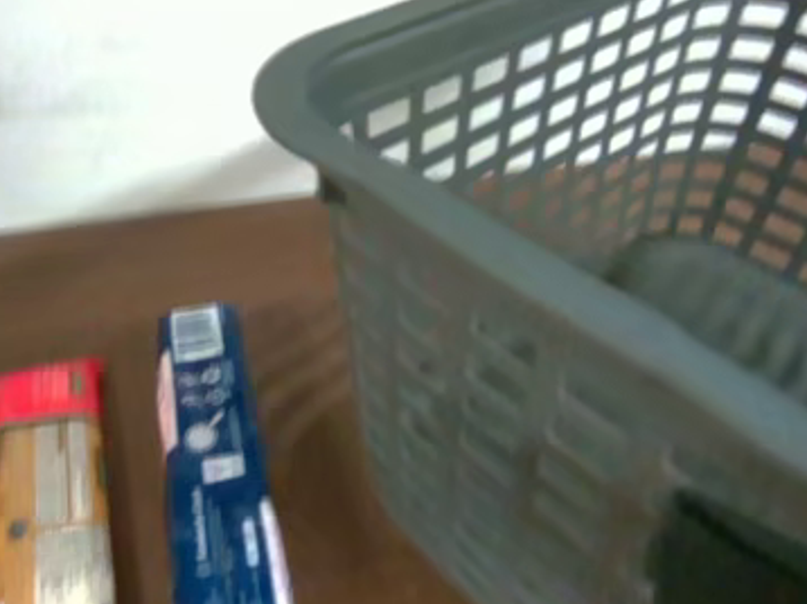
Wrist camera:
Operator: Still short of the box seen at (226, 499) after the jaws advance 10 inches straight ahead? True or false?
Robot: false
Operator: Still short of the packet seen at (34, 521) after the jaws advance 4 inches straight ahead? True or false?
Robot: true
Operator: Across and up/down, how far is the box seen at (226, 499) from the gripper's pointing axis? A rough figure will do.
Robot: 4 centimetres to the left / 20 centimetres down
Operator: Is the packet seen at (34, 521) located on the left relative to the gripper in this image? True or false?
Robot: true
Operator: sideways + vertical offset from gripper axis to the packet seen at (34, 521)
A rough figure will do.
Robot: 15 centimetres to the left / 24 centimetres down
